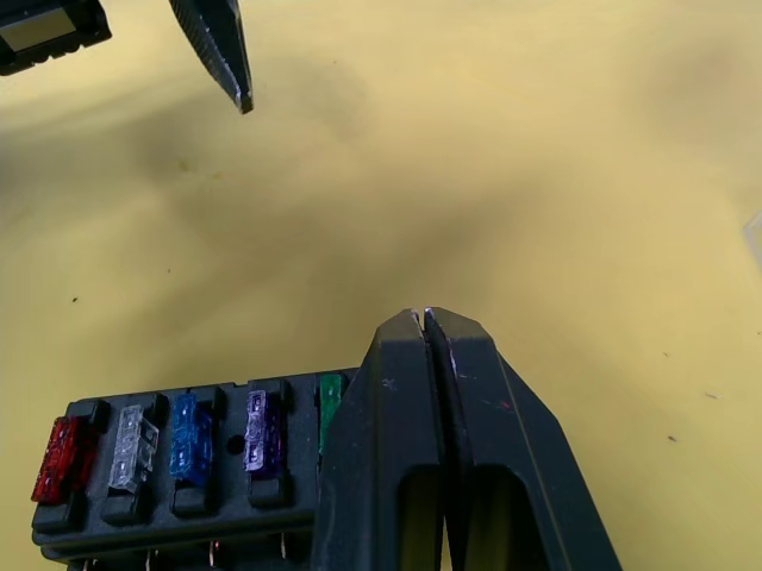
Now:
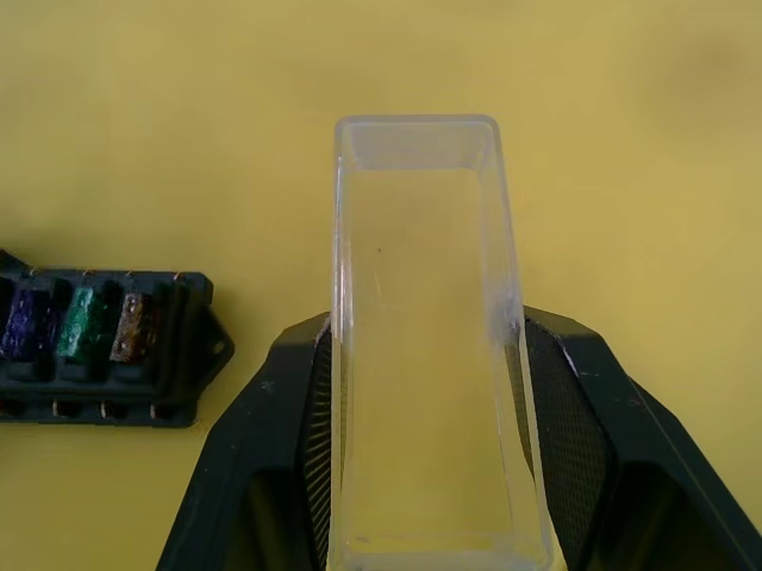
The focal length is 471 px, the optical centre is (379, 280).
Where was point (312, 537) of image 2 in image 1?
on the gripper
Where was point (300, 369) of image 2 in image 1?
on the gripper
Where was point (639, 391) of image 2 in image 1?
on the gripper
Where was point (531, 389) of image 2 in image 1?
on the gripper
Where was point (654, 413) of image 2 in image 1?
on the gripper
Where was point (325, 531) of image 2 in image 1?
on the gripper
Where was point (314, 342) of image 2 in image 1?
on the gripper
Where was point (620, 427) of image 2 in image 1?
on the gripper
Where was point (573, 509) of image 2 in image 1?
on the gripper
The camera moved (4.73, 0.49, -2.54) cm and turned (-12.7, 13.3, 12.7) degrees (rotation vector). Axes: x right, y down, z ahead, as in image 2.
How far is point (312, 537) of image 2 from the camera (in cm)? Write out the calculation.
Same point in image 1: it moves with the camera, so can't triangulate
Estimated depth ≈ 6.4 cm
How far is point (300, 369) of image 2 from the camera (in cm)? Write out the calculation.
Same point in image 1: it moves with the camera, so can't triangulate
Estimated depth ≈ 7.2 cm
